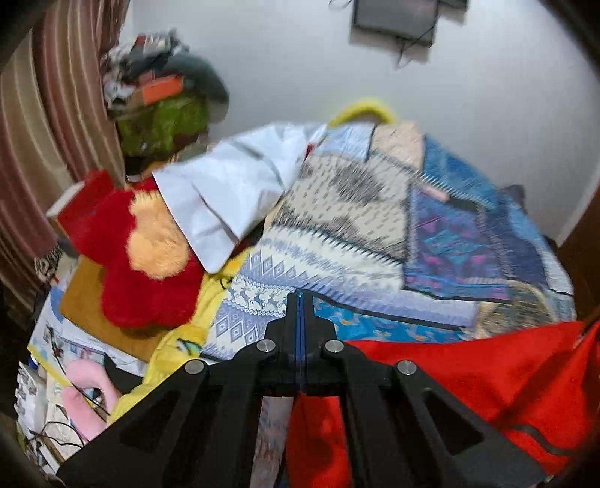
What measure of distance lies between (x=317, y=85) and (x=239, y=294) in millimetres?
1223

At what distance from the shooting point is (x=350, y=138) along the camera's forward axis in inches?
19.95

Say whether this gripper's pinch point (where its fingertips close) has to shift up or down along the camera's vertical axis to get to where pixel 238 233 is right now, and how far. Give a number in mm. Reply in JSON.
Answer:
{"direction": "up", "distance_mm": 47}

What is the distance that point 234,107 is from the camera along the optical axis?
124.8 centimetres

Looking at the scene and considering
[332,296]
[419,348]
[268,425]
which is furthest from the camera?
[332,296]

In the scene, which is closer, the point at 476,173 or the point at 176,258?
the point at 176,258

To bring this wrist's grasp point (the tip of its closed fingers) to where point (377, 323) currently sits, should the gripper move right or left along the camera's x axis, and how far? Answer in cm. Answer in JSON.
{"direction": "right", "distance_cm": 10.0}

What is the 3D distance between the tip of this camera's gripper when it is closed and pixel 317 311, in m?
0.156

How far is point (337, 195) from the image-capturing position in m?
0.410

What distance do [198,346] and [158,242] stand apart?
16.2cm

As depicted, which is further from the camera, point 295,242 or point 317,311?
point 295,242

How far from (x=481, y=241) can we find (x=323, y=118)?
3.707 feet

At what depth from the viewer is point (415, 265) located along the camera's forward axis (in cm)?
34.3

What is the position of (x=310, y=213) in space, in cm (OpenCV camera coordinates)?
(1.7, -4.7, 38.9)

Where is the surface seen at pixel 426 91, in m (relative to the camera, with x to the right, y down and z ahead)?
(0.680, -0.809, 0.907)

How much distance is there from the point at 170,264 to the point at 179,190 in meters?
0.126

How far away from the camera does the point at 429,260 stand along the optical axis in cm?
34.9

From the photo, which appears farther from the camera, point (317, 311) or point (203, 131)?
point (203, 131)

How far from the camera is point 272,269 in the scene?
315 millimetres

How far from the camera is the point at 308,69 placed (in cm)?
99.9

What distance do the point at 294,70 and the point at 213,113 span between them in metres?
0.628

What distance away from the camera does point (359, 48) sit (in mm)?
846

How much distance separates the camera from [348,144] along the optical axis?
0.492 m

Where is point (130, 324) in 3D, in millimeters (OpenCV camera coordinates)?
(-237, 116, 241)

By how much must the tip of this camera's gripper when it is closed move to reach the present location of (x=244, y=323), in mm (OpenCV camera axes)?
(-65, 59, 118)

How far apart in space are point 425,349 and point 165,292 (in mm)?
355

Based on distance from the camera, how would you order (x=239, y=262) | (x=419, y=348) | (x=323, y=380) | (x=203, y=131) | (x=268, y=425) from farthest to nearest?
(x=203, y=131) > (x=239, y=262) > (x=419, y=348) > (x=268, y=425) > (x=323, y=380)
